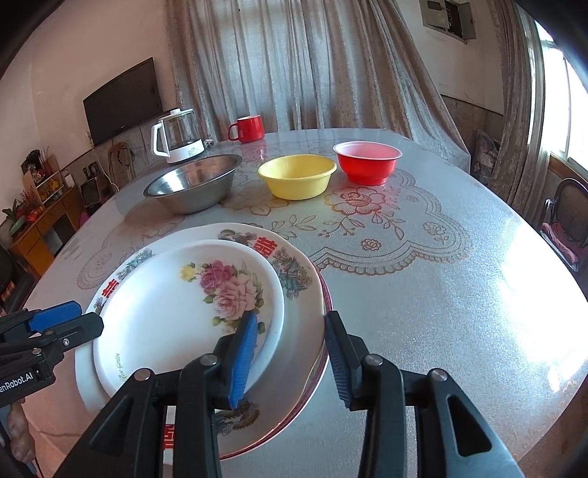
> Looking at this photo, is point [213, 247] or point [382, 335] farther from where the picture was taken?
point [213, 247]
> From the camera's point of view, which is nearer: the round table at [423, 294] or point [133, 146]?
the round table at [423, 294]
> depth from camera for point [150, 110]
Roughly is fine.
~146 centimeters
